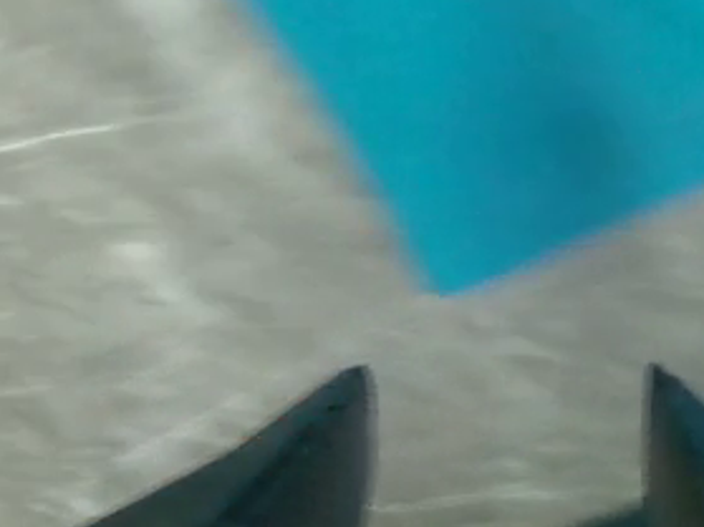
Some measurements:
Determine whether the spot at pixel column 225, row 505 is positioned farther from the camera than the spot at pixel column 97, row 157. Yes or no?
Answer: no
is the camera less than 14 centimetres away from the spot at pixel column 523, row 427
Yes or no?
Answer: no
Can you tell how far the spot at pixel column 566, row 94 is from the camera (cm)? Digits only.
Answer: 22.4
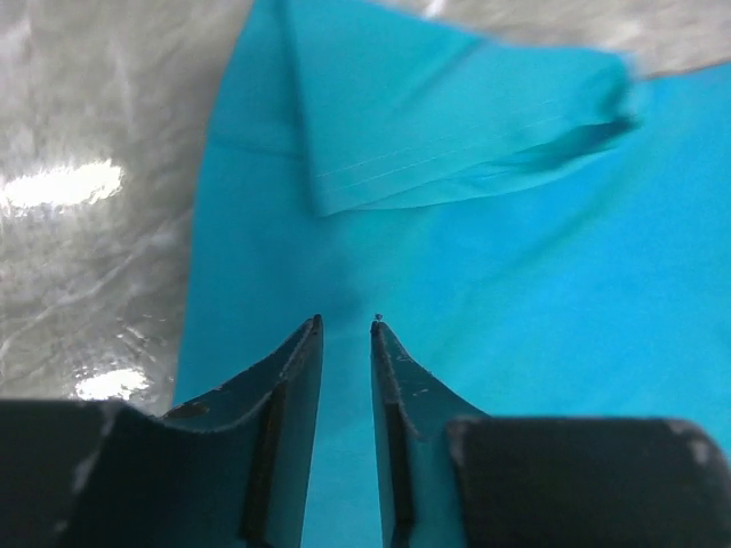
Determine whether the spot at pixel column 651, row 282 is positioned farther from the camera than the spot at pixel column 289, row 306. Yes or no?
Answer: yes
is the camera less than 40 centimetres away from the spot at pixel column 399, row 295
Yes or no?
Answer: yes
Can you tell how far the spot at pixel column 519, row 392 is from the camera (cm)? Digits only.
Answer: 23.2
